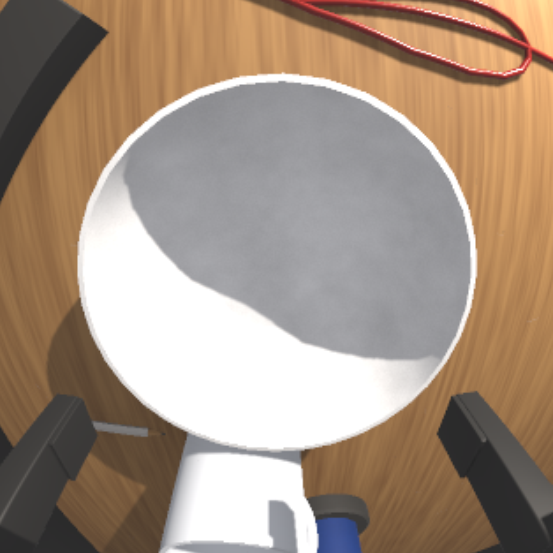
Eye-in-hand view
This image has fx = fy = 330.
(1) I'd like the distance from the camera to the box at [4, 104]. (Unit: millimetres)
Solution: It's about 112 millimetres away.
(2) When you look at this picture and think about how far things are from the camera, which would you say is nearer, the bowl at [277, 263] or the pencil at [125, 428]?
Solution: The bowl is closer.
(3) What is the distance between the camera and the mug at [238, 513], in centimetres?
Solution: The mug at [238, 513] sits about 12.8 centimetres away.
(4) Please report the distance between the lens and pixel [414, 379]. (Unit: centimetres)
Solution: The camera is 15.2 centimetres from pixel [414, 379].
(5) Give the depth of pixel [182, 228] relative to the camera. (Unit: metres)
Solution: Approximately 0.161 metres.
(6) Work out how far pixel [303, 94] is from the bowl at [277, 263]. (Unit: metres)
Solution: Around 0.090 metres.
